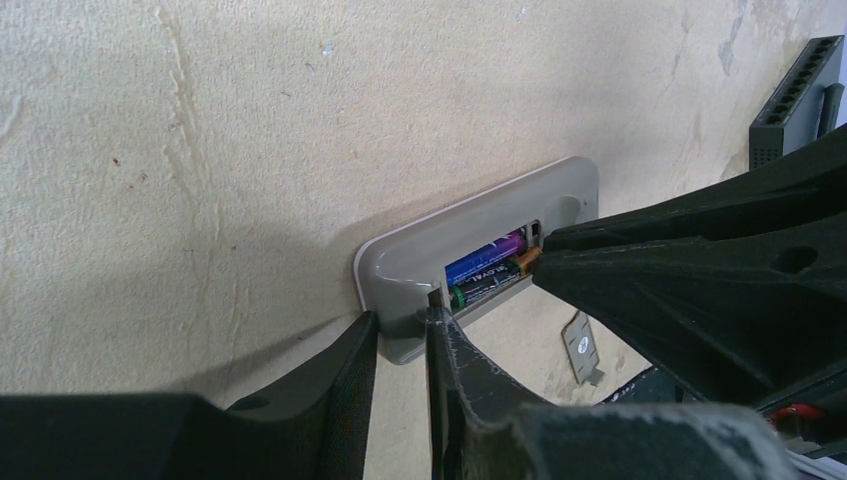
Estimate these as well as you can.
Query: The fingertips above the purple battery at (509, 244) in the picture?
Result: No.
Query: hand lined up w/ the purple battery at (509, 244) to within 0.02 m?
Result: no
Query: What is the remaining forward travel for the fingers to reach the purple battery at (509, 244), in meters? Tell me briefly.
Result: That'd be 0.034 m.
